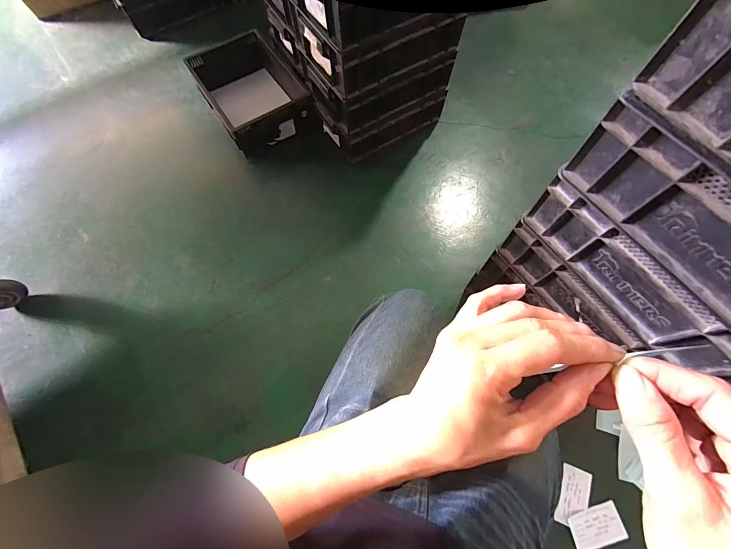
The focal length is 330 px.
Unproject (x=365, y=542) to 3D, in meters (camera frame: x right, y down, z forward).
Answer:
(0.000, 0.254, 0.308)

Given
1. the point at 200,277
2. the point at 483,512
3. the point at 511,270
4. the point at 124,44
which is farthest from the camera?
the point at 124,44

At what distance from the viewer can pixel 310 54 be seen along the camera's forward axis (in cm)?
79.2

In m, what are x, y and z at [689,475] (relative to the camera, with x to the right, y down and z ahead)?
(0.137, 0.085, 0.137)

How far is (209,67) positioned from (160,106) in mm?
212

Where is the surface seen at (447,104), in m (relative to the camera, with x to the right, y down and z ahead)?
(0.264, -0.545, 1.046)

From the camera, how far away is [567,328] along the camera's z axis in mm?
179

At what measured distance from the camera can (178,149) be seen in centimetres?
100.3

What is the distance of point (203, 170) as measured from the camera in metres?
0.972

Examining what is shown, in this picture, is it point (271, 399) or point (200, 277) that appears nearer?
point (271, 399)

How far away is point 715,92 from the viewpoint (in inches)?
10.22

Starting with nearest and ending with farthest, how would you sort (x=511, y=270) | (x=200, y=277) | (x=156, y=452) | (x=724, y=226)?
(x=724, y=226), (x=511, y=270), (x=156, y=452), (x=200, y=277)

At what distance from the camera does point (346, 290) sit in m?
0.818

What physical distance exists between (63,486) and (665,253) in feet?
3.595

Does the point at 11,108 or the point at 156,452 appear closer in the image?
the point at 156,452

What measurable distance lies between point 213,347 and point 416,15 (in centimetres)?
87.0

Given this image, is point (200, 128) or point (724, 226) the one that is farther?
point (200, 128)

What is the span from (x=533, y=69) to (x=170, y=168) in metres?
1.218

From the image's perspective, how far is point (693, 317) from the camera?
0.367m

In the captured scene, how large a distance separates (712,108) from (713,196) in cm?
7.6

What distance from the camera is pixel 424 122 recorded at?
969 mm

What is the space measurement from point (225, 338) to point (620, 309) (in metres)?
0.775

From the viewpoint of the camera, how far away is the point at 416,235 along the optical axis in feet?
2.881
